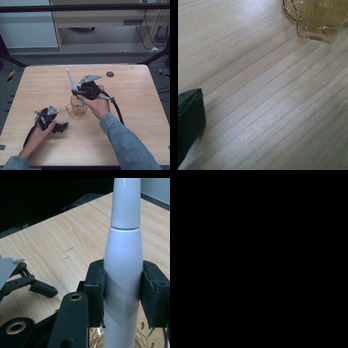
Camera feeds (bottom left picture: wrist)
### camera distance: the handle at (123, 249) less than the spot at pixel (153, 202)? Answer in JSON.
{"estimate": true}

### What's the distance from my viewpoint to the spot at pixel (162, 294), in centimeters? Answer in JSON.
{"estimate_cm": 6.8}

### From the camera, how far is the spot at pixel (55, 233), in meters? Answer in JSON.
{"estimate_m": 0.393}

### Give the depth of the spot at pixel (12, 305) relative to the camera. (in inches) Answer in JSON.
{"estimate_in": 11.0}

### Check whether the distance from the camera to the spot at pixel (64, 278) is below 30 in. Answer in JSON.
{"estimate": true}

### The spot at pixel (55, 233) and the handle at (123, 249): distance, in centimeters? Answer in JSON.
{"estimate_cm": 33.1}

